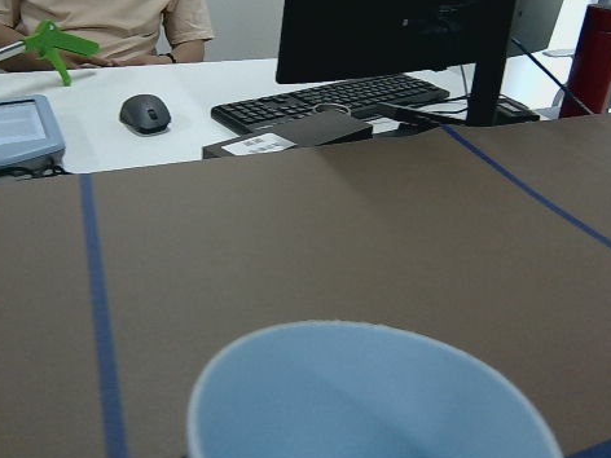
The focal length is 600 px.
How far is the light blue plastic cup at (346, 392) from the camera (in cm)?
17.9
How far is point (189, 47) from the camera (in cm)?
153.1
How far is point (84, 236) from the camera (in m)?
0.47
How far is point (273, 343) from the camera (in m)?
0.19
